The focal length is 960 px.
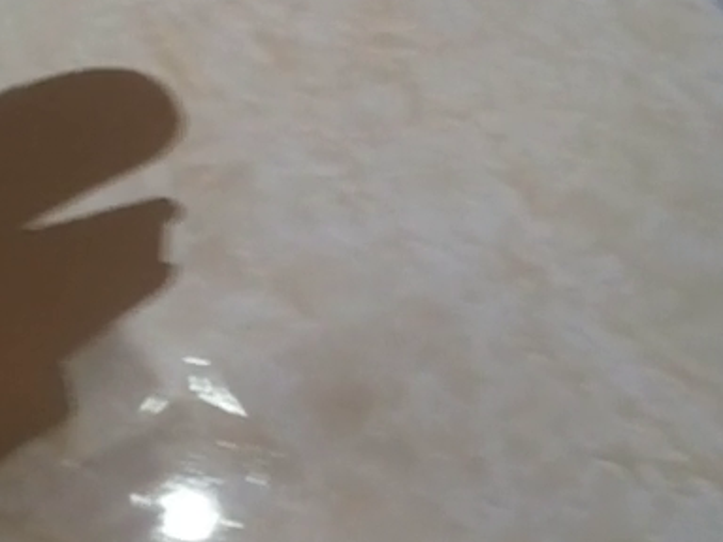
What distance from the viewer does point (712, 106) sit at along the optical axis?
526mm

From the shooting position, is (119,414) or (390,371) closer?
(119,414)

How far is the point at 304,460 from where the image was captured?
384 mm

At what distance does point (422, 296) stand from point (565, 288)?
7.0 centimetres

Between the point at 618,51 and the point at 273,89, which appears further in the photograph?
the point at 618,51

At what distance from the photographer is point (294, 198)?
1.461 ft

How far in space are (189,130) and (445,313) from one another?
0.15 m

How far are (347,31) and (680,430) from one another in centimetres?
26.4

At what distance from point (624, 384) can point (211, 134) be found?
0.740 ft

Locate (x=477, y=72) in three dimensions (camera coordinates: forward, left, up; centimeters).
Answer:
(50.5, -6.2, 10.6)

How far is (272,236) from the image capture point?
43.3cm

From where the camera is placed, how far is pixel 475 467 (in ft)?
1.30

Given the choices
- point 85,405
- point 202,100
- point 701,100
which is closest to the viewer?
point 85,405

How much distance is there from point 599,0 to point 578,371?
0.24m

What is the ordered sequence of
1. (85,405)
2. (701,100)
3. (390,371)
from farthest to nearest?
(701,100) > (390,371) > (85,405)

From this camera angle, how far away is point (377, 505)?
38.0cm

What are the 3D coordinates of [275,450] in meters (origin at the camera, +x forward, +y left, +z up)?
(0.383, 0.034, -0.073)

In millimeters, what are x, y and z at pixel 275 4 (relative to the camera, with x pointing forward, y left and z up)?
(505, 46, 143)

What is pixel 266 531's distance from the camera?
1.201 feet

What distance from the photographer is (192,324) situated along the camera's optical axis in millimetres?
404

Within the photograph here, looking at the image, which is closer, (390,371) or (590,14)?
(390,371)

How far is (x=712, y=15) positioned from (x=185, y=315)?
377 millimetres

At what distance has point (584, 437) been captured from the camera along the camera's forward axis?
411 mm
